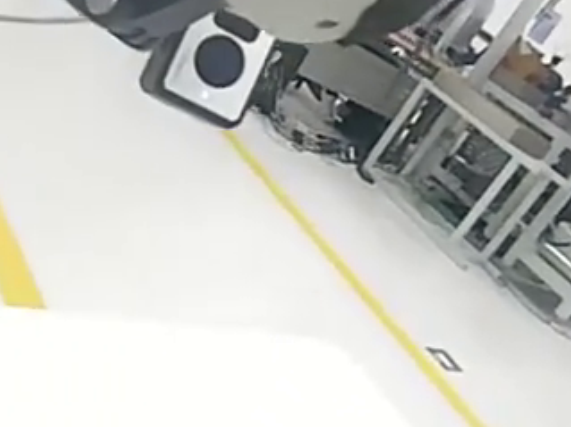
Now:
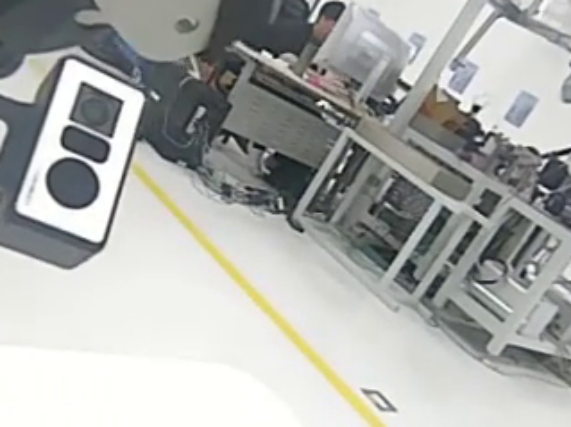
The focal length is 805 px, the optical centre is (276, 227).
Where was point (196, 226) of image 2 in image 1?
[266, 172]
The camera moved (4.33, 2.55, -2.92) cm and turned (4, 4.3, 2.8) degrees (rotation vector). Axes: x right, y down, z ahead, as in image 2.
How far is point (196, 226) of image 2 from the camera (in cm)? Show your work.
In image 1: (266, 172)
Lens distortion: small
Corrected for the turn = (266, 172) rotated by (-4, -4.3, -2.8) degrees = (204, 230)
Shift in x = 204 - 196 = 8 px, too small to triangulate
Estimated depth ≈ 356.7 cm
